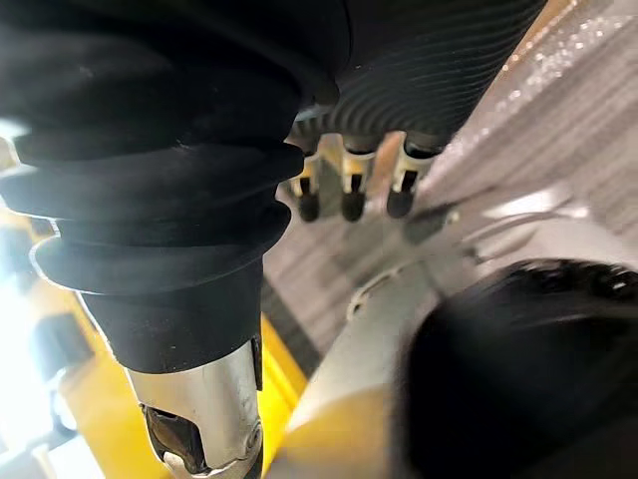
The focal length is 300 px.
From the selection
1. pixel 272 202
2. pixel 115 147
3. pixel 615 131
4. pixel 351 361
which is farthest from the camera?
pixel 615 131

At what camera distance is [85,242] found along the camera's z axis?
0.06 m

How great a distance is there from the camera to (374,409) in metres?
0.12

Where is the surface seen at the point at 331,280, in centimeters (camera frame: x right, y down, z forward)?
(4.2, 6.4, 63.5)

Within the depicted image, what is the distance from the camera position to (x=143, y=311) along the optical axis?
6.5 centimetres

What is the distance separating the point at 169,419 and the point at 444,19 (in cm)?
11.6

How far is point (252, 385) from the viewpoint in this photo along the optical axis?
0.09m

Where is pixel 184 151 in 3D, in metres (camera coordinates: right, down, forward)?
(-0.021, -0.017, 0.051)

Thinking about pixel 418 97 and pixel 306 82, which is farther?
pixel 418 97

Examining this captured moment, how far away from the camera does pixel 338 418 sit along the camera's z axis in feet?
0.39

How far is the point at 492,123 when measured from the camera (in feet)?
1.67

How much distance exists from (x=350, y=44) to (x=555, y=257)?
171mm

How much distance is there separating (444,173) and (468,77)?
0.50 metres

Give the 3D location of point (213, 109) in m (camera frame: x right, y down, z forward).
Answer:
(-0.016, -0.023, 0.050)

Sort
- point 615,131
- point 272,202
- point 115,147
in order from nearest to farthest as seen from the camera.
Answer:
1. point 115,147
2. point 272,202
3. point 615,131

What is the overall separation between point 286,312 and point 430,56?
2.080ft

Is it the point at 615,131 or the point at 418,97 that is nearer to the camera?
the point at 418,97

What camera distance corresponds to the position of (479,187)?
52.6 cm

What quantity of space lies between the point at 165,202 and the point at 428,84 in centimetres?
7.8

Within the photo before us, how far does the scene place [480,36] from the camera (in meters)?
0.07

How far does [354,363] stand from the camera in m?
0.14

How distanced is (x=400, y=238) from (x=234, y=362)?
538mm

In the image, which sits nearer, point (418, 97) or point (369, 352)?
point (418, 97)
